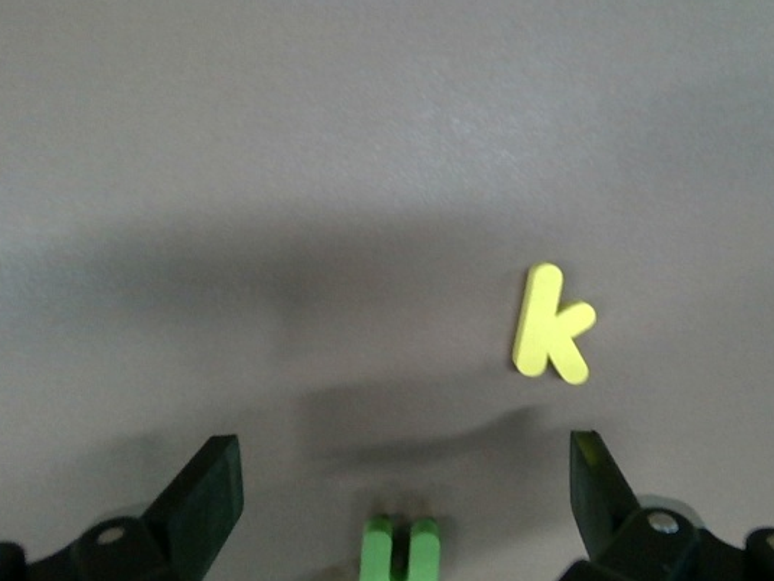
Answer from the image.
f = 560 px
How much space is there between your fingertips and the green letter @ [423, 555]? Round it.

About 0.03 m

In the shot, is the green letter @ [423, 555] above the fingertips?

No

